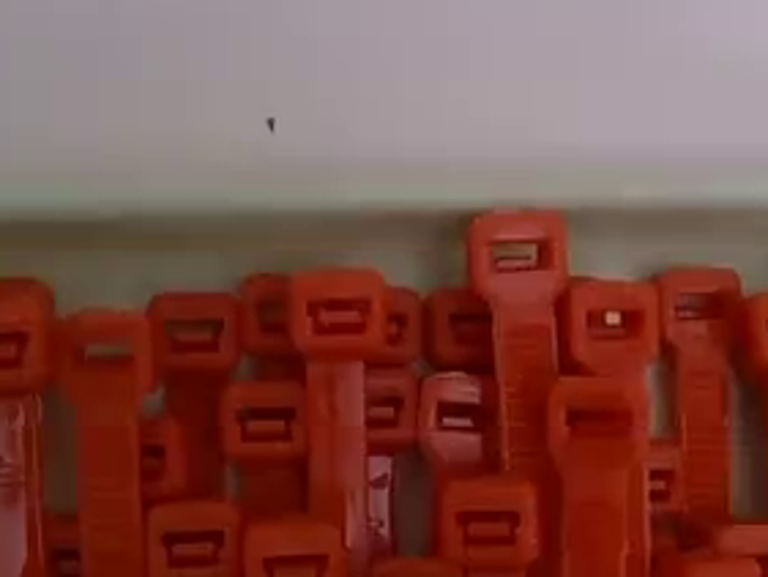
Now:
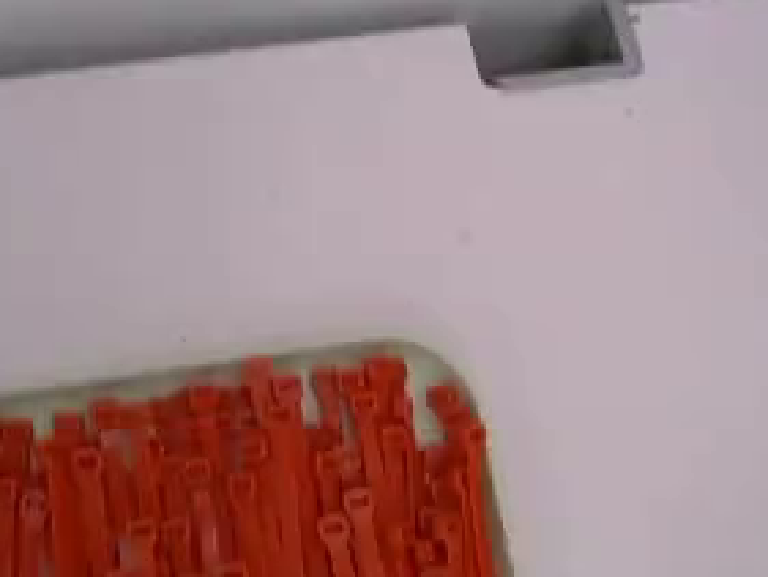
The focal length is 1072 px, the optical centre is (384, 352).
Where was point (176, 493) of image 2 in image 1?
out of view
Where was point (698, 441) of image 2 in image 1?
out of view
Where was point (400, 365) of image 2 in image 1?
out of view
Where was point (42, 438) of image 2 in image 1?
out of view
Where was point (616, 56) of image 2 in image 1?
out of view
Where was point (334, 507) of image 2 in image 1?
out of view
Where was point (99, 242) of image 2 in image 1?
out of view
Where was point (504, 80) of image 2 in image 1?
out of view
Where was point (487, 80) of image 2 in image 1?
out of view
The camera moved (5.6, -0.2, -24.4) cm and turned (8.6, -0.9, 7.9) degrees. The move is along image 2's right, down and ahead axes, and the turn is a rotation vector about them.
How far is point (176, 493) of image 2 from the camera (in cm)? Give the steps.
In image 1: out of view, so can't triangulate
Depth: about 34.0 cm
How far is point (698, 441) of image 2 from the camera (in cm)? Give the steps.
In image 1: out of view, so can't triangulate
Depth: about 37.7 cm
